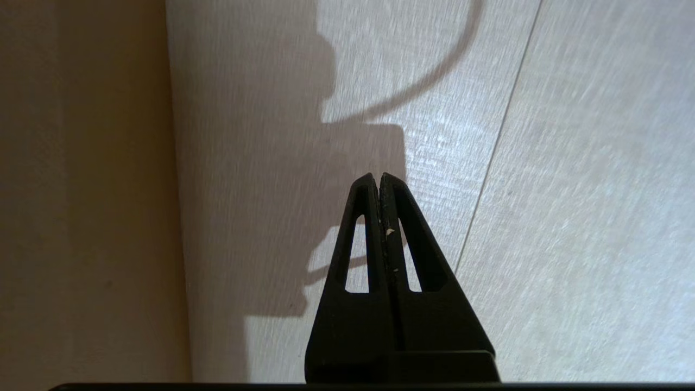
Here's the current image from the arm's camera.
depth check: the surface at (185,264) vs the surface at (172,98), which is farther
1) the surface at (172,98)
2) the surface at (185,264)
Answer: 2) the surface at (185,264)
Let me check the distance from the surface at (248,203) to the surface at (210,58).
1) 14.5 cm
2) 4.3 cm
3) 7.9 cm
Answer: 3) 7.9 cm
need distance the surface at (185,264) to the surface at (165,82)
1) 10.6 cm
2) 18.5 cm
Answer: 1) 10.6 cm
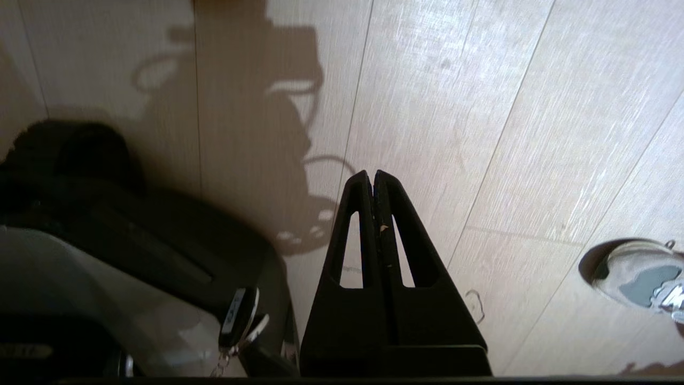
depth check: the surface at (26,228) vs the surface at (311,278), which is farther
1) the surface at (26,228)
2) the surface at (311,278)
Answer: 2) the surface at (311,278)
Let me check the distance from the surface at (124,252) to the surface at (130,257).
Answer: 0.7 cm
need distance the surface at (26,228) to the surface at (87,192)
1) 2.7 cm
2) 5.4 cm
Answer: 2) 5.4 cm
